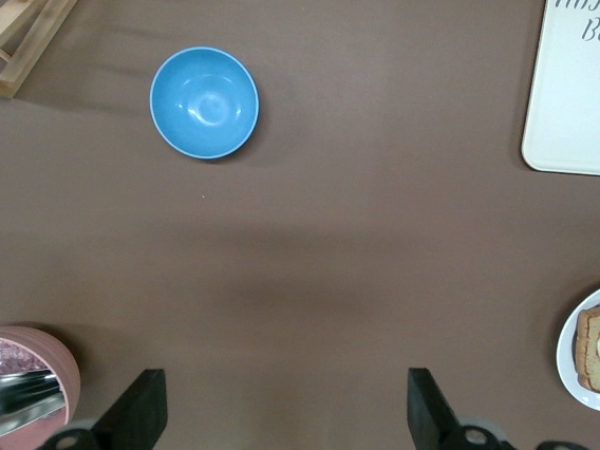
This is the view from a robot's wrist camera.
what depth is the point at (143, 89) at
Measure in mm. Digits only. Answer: 555
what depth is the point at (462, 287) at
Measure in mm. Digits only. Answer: 606
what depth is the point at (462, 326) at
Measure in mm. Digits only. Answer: 619
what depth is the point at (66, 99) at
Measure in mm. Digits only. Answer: 559
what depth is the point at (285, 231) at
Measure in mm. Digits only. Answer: 592
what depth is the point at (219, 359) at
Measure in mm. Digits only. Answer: 633
